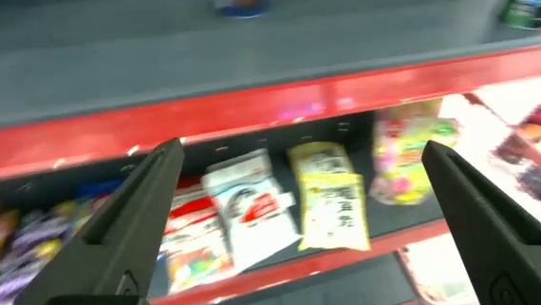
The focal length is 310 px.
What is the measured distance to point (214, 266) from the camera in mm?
585

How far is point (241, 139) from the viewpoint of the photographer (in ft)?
2.433

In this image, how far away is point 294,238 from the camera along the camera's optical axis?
0.625 meters

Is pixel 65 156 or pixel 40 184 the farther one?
pixel 40 184

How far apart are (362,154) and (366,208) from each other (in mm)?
161

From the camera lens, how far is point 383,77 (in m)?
0.322

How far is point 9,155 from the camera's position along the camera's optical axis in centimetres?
27.7

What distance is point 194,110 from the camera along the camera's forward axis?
296 millimetres

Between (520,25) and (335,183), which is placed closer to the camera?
(520,25)

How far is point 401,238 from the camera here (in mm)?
652

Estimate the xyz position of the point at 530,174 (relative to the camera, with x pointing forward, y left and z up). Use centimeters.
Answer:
(58.1, -50.5, -4.2)

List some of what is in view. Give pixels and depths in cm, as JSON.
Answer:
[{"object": "snack bags", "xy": [329, 197], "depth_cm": 67.9}]

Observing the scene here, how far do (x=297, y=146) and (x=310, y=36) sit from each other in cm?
44.6

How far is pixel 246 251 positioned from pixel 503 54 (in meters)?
0.507

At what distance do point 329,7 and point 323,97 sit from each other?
7.62 inches

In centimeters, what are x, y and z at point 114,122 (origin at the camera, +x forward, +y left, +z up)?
(28.6, 14.0, 2.7)

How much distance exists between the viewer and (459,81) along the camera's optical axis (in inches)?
13.57

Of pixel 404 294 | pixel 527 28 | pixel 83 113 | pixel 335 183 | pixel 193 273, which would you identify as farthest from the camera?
pixel 404 294
